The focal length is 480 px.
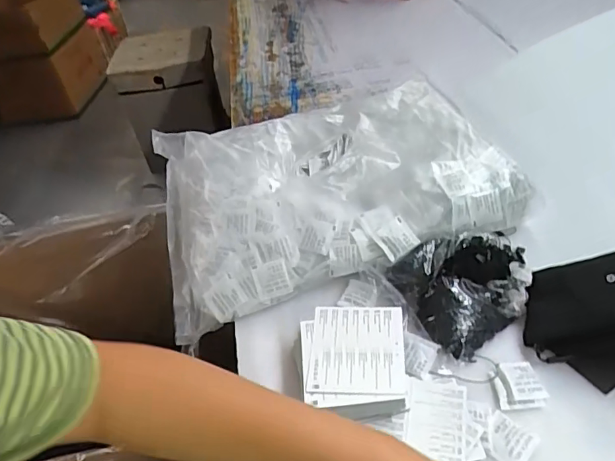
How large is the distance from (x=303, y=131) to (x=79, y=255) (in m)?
0.554

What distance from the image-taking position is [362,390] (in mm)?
439

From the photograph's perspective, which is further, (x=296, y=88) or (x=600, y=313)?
(x=296, y=88)

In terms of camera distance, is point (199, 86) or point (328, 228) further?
point (199, 86)

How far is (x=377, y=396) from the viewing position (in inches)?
17.02

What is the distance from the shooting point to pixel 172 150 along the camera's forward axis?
2.499 feet

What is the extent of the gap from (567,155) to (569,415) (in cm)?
71.7

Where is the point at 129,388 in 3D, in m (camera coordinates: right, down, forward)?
(-0.120, 0.106, 0.326)

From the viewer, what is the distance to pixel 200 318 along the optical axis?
569mm

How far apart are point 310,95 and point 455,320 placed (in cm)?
67.5

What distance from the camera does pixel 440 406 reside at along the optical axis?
0.455 m

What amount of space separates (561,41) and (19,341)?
0.971 metres

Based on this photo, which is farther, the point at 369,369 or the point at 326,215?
the point at 326,215

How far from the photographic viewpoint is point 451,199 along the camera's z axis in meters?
0.586

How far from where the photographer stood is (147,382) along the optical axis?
32.5 centimetres

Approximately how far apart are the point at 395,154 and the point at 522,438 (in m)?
0.387

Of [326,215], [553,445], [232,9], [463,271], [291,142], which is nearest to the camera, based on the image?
[553,445]

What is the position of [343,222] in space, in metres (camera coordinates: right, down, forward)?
(0.043, -0.010, 0.576)

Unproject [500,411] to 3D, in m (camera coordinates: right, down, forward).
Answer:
(0.178, 0.166, 0.445)

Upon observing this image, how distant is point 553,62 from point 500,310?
2.028 feet

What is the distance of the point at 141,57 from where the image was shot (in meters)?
2.223

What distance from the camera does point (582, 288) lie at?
1.586 ft

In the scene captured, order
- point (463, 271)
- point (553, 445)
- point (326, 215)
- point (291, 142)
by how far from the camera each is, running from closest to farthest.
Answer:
1. point (553, 445)
2. point (463, 271)
3. point (326, 215)
4. point (291, 142)
